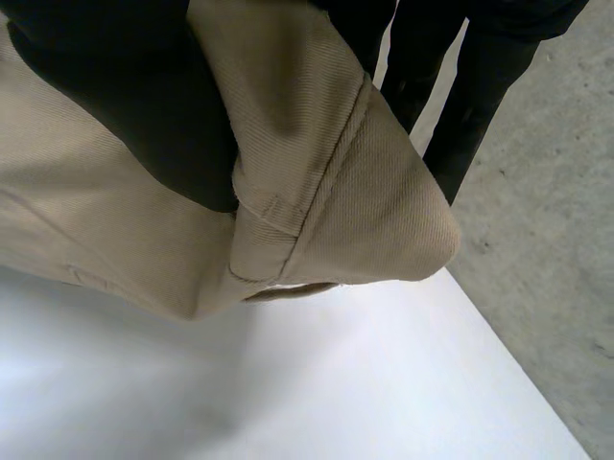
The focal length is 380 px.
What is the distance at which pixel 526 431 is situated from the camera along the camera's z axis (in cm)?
47.9

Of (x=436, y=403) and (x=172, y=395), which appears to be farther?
(x=436, y=403)

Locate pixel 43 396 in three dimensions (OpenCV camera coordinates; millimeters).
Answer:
(-142, 92, 204)

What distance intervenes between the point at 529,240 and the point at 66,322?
596 mm

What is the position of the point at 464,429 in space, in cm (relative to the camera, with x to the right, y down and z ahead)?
(17.2, 21.7, 39.9)

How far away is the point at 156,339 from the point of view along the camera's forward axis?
10.25 inches

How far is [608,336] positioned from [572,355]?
5.5 centimetres

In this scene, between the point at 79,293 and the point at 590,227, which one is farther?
the point at 590,227

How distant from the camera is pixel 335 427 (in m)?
0.30

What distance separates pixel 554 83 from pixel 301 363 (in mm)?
519

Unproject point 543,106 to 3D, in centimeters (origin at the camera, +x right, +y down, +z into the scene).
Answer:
(34.6, -17.3, 54.0)

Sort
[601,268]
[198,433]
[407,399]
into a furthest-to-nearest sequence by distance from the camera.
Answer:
[601,268] > [407,399] > [198,433]

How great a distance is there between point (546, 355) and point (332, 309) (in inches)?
15.50

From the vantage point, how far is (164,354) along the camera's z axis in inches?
10.11

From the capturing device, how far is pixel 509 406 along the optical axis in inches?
19.42

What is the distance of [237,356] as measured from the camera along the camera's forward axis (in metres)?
0.29

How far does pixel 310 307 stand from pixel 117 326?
18.6cm

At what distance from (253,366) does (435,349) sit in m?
0.27

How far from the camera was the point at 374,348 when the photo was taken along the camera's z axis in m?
0.40

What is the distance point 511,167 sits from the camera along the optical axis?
0.57 metres

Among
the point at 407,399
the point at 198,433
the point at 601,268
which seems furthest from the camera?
the point at 601,268

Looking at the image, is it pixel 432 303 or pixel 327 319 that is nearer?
pixel 327 319

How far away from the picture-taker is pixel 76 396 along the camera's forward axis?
0.696 feet
